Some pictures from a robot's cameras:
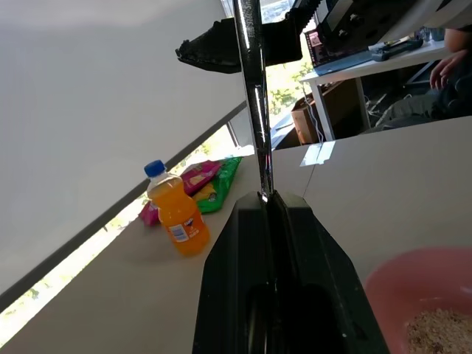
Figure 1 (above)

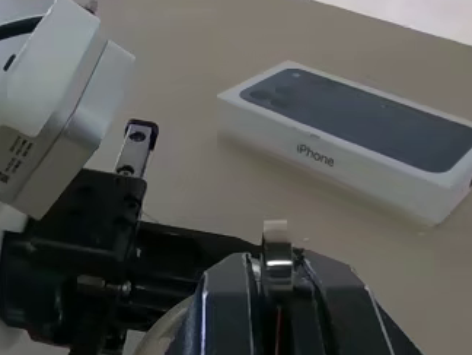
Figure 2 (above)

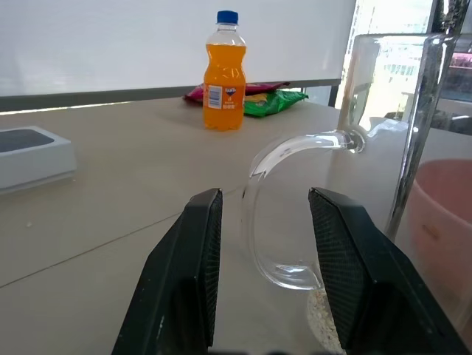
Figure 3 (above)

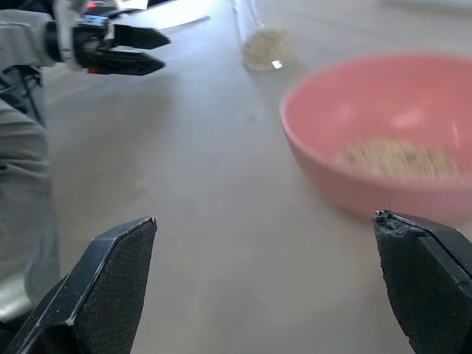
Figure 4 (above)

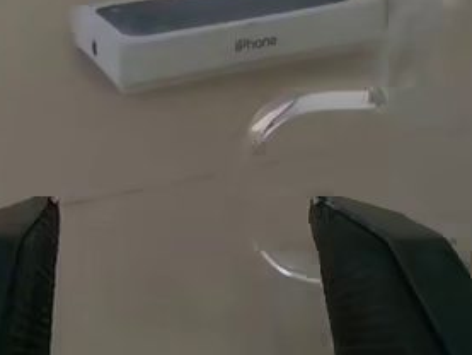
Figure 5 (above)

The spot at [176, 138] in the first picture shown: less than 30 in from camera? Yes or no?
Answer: No
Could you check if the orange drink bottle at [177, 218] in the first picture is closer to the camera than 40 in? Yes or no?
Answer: Yes
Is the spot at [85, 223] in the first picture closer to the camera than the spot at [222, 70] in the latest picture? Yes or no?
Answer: No
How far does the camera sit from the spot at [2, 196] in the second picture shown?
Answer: 6.5 in
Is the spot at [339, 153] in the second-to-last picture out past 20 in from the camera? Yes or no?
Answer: No
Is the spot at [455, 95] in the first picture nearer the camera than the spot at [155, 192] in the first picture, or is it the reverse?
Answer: The spot at [155, 192] in the first picture
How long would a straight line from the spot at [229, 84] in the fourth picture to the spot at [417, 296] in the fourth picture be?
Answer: 12.6 in
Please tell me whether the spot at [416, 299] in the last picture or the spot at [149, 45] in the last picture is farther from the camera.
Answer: The spot at [149, 45] in the last picture
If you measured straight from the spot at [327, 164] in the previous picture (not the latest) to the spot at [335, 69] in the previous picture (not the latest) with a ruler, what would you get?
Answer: 3.8 in
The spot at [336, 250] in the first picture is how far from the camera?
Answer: 2.6 in
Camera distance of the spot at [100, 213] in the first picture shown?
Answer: 28.9 in
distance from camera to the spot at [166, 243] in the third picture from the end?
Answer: 2.8 in
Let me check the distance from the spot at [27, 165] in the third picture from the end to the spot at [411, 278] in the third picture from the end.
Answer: 11.0 in
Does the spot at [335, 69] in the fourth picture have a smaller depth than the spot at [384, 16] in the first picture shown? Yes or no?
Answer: No
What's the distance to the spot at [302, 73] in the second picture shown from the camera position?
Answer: 17.6 in
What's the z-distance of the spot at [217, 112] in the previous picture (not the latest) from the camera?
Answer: 12.6 in
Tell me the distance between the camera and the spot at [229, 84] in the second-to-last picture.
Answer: 14.2 in
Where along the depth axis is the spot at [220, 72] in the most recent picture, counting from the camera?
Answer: 16.7 in
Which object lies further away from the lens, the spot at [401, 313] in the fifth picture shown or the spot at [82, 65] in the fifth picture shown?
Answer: The spot at [82, 65] in the fifth picture shown
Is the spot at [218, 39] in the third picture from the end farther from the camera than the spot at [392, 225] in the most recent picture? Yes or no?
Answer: Yes
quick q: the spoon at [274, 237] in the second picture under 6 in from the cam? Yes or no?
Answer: Yes
